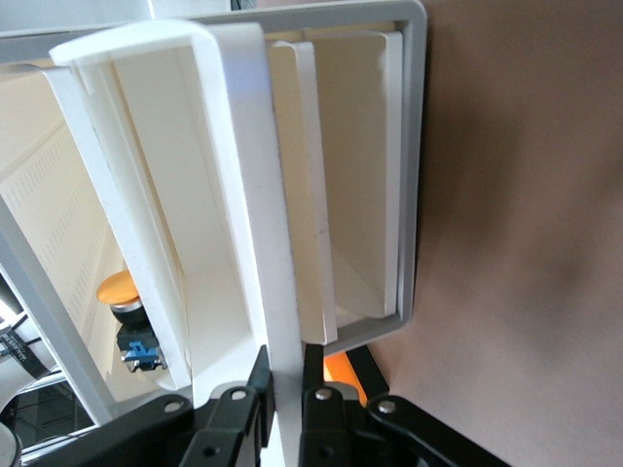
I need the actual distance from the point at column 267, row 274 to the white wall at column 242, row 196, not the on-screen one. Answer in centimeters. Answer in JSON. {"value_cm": 2.7}
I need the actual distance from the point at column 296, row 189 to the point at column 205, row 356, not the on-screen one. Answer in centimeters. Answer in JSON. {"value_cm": 17.1}
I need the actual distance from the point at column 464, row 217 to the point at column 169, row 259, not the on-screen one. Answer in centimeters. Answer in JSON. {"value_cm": 27.5}
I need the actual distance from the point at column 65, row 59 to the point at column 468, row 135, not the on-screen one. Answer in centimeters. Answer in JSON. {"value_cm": 22.9}
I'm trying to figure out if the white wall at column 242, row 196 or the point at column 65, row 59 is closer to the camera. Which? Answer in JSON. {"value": "white wall at column 242, row 196"}
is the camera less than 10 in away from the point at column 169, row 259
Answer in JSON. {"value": false}
